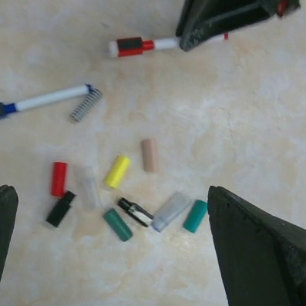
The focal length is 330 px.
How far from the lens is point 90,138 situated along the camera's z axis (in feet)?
1.011

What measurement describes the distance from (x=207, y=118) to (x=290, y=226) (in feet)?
0.783

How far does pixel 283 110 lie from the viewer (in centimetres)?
35.8

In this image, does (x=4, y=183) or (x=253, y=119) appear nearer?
(x=4, y=183)

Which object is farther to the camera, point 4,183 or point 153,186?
point 153,186

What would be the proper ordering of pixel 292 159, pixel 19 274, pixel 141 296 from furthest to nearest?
pixel 292 159 > pixel 141 296 > pixel 19 274

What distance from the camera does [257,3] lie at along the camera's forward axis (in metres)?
0.265

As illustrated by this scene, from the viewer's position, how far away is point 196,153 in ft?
1.086

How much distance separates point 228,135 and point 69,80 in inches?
6.46

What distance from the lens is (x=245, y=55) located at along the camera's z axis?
355 mm

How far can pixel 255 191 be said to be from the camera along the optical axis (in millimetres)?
341

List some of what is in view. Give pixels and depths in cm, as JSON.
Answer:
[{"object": "blue-capped pen", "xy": [28, 104], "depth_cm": 29.1}, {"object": "small spring", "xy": [85, 106], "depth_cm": 30.3}]

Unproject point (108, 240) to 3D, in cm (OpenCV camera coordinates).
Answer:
(-4.1, 8.0, 30.2)

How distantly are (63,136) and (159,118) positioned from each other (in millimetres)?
94

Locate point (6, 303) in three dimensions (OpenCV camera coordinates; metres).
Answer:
(-0.128, 0.131, 0.275)

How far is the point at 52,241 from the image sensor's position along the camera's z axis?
29.0 cm

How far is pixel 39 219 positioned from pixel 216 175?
6.77 inches

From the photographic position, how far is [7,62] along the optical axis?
0.297 m
